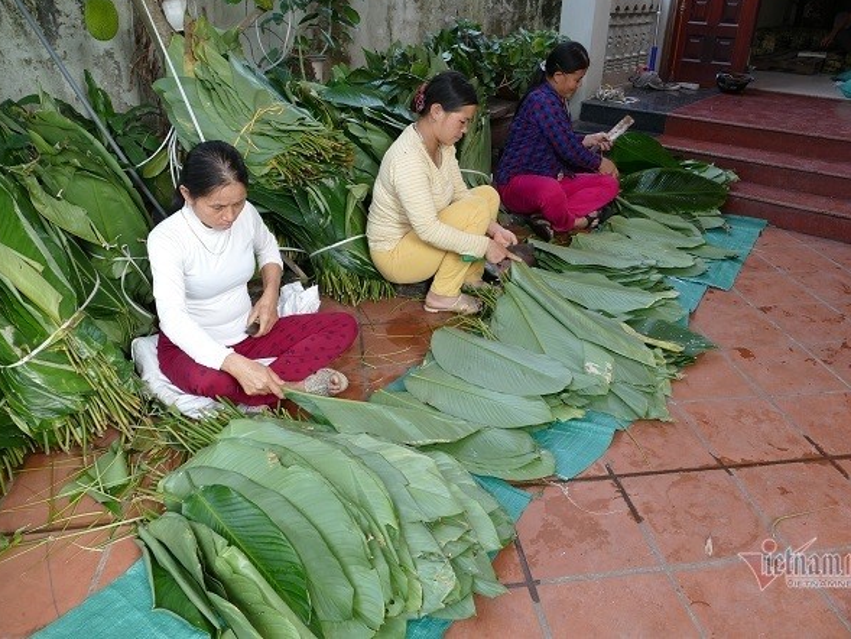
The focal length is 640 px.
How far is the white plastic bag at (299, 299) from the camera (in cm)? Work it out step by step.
Endpoints: (278, 301), (321, 301)
True size ≈ 16.1 cm
Size in the image = 321 − 278 = 43 px
Distance = focal length × true size / size in the image = 640 × 16.1 / 43 = 239.6 cm
